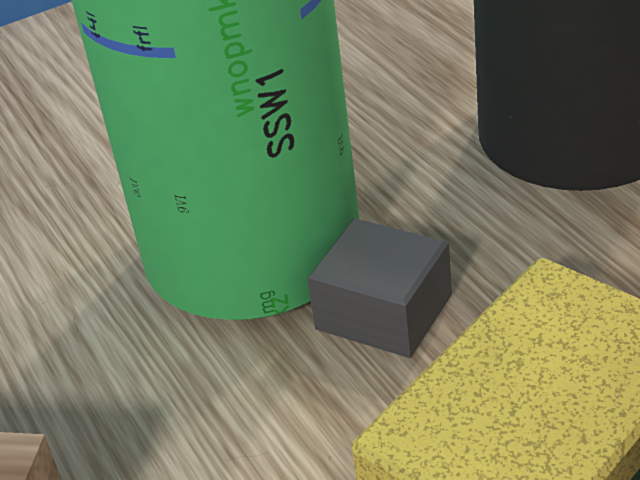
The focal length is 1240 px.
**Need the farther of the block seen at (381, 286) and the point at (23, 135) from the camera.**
the point at (23, 135)

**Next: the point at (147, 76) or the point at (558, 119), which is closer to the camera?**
the point at (147, 76)

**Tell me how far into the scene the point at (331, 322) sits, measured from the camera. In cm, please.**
39.7 cm

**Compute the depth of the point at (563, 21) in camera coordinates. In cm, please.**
40.2 cm

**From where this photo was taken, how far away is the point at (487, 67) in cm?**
43.9 cm

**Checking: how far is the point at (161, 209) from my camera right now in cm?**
38.2 cm

